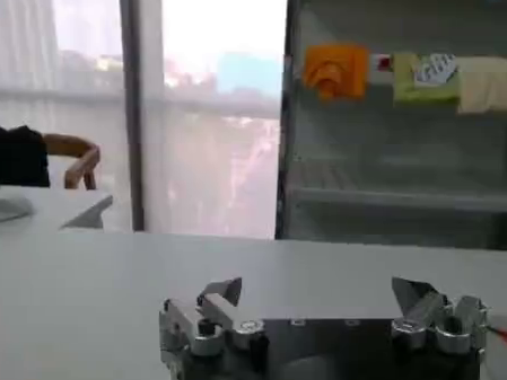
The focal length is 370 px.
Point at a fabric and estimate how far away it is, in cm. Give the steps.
Position in the image: (335, 61)
Opposite edges: (304, 72), (367, 72)
Size in pixels = 367 - 304 = 63 px
Physical size ≈ 18.2 cm
Distance = focal length * physical size / size in pixels = 370 * 18.2 / 63 = 106.9 cm
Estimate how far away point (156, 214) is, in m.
1.850
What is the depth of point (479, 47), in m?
1.450
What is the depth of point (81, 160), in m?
1.338
